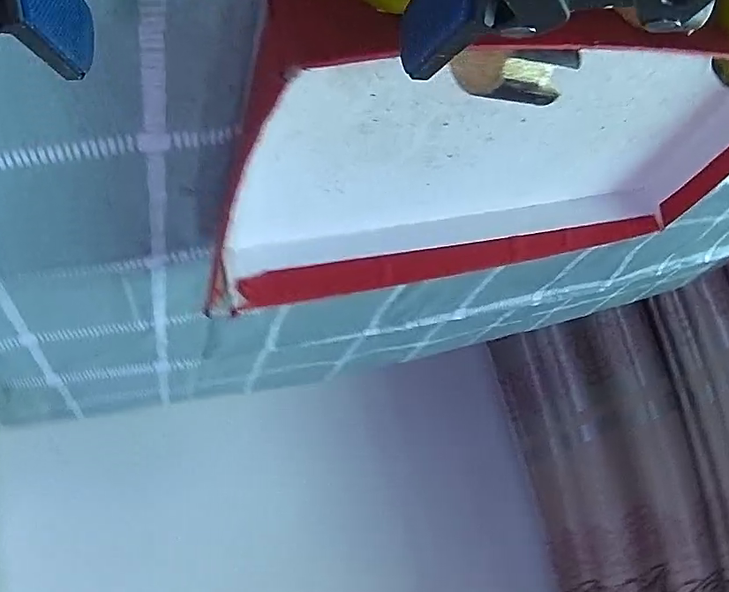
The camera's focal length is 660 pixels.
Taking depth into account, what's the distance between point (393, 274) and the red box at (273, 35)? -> 0.204 m
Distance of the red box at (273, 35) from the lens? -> 0.182 m
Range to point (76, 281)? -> 0.336 m
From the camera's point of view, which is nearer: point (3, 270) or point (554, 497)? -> Point (3, 270)
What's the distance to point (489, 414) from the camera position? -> 1.514 m
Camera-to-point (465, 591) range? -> 1.302 m
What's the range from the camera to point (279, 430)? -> 1.241 m
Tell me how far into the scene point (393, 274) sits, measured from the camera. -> 0.372 m
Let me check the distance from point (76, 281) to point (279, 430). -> 0.943 m
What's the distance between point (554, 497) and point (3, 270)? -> 1.415 m
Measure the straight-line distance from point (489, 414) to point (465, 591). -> 0.415 m
